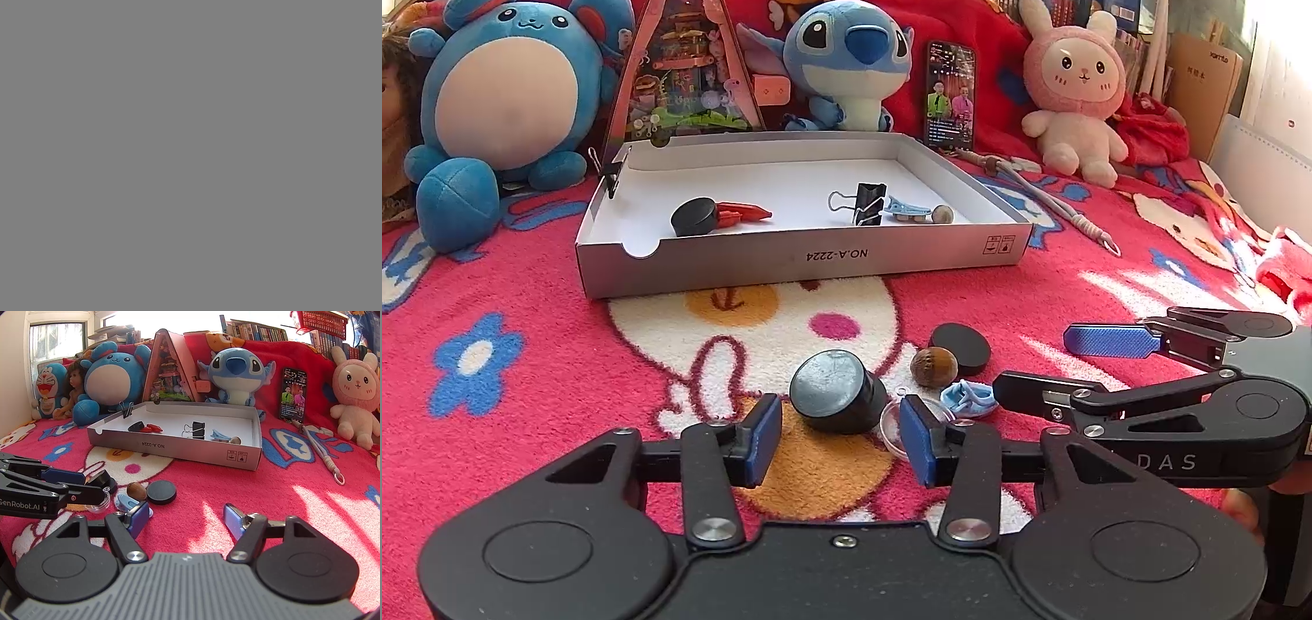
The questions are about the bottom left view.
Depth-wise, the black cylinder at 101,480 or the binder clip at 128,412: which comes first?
the black cylinder
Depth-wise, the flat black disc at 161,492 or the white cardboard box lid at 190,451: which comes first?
the flat black disc
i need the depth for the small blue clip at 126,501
16.2 centimeters
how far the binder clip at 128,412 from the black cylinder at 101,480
26.3 centimeters
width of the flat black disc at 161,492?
3.3 centimeters
